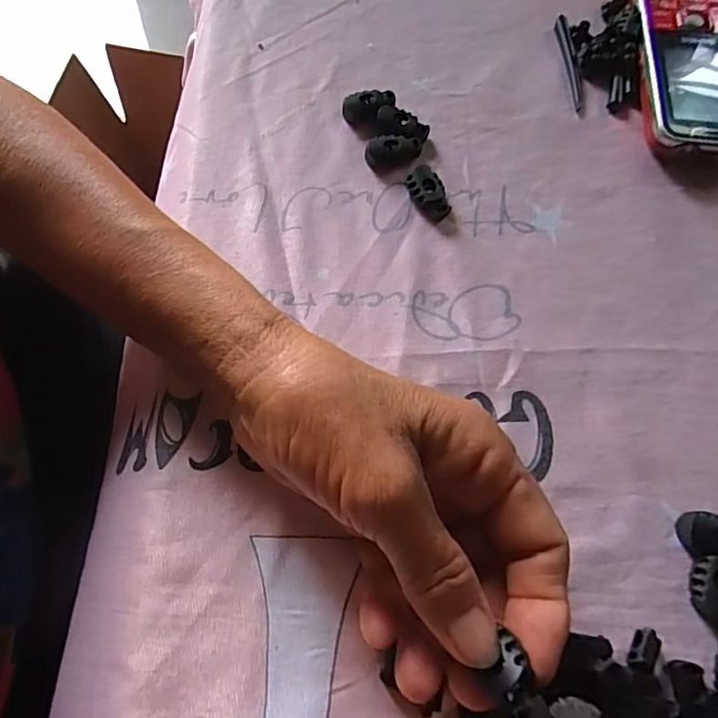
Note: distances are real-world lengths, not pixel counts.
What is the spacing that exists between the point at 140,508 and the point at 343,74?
0.832 feet

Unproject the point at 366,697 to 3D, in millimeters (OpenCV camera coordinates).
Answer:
(0, 126, 222)

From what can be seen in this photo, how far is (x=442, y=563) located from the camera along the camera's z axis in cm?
18.1

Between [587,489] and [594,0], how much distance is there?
284 mm

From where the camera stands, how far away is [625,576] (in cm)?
24.8

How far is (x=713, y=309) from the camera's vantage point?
11.40 inches

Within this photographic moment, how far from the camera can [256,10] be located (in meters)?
0.308

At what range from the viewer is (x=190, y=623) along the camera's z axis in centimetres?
21.7

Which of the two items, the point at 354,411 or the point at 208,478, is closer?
the point at 354,411

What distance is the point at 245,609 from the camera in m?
0.222

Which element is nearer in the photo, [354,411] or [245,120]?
[354,411]

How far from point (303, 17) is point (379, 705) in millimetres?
348

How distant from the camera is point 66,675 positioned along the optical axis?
22.8cm

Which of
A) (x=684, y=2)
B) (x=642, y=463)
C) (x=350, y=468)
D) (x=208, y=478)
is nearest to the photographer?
(x=350, y=468)

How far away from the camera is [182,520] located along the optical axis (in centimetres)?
22.7

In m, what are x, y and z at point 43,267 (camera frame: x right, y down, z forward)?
(-0.148, -0.043, 0.236)

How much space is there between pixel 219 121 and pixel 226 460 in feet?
0.597

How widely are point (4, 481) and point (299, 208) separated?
0.193 metres

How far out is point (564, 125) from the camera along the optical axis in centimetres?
31.4

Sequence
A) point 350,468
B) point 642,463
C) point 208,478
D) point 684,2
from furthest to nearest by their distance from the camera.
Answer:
point 684,2
point 642,463
point 208,478
point 350,468

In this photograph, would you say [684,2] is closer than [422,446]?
No

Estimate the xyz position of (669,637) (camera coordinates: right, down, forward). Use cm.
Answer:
(11.6, 10.6, 24.4)

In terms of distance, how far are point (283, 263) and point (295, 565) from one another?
136 millimetres
